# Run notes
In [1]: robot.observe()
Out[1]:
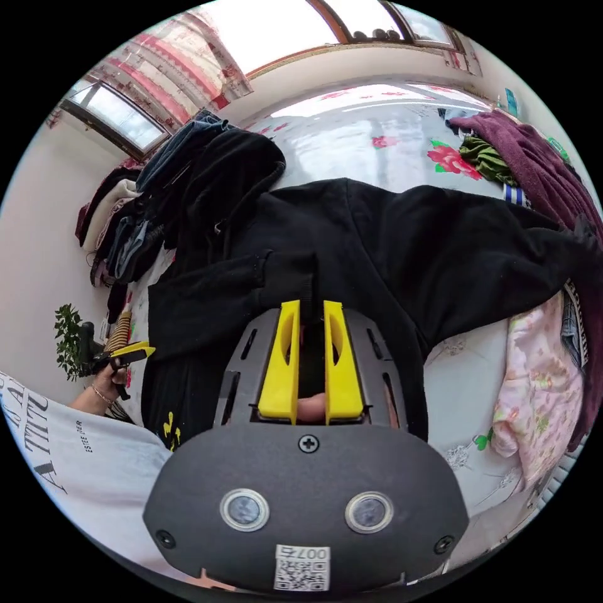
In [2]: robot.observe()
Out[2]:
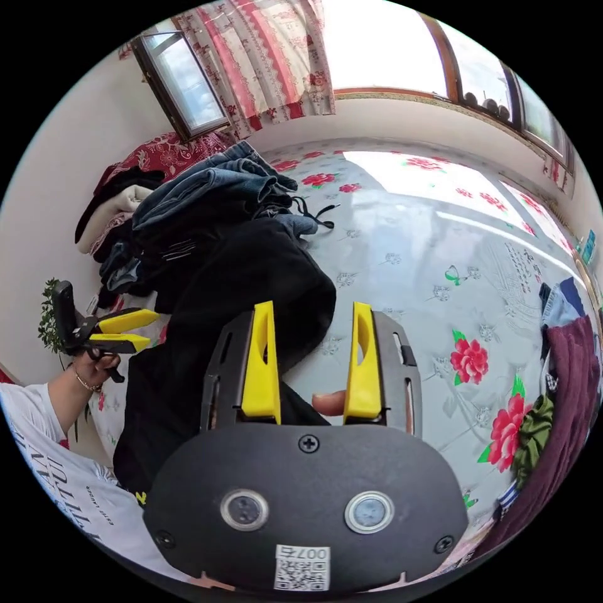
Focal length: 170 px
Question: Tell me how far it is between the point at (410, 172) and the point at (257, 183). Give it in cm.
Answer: roughly 71 centimetres

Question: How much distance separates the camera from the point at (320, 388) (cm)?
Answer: 25 centimetres from the camera.

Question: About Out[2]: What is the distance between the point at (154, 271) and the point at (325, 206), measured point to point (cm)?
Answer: 50 centimetres or so.

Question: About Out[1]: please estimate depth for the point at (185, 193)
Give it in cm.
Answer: 32 centimetres, roughly.

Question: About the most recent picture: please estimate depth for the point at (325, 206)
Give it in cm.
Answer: 49 centimetres.

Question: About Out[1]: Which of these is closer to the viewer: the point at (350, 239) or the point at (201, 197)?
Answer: It's the point at (350, 239).

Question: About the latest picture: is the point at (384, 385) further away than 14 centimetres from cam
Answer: No

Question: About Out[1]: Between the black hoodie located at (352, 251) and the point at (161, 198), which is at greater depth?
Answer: The point at (161, 198), by depth.

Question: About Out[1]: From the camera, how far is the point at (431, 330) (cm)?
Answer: About 15 centimetres.

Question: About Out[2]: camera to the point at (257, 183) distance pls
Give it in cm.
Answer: About 23 centimetres.

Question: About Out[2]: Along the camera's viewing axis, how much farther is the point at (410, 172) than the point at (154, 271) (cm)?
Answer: 21 centimetres, approximately.

